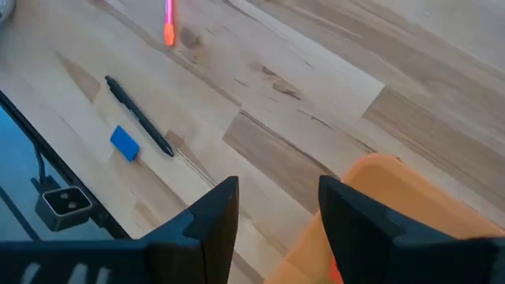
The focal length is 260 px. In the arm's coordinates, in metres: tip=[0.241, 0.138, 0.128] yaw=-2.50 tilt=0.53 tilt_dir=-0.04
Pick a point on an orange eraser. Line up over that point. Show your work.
Orange eraser: pixel (169, 32)
Going straight down, the gripper lands at: (330, 157)
Error right in the image ~ -0.180 m
Error up in the image ~ 0.137 m
Image right, in the arm's axes = (cos(yaw), sin(yaw)) = (cos(-2.50), sin(-2.50)) = (-0.801, -0.598)
Image up, in the arm's axes = (-sin(yaw), cos(yaw)) = (0.598, -0.801)
Move = error right * image right + error up * image up = -0.180 * (-0.801, -0.598) + 0.137 * (0.598, -0.801) = (0.226, -0.002) m
New position = tip + move = (0.241, 0.138) + (0.226, -0.002) = (0.467, 0.136) m
Distance to move = sqrt(0.226**2 + (-0.002)**2) = 0.226 m
Lined up already (within 0.02 m)? 0.226 >= 0.02, so no
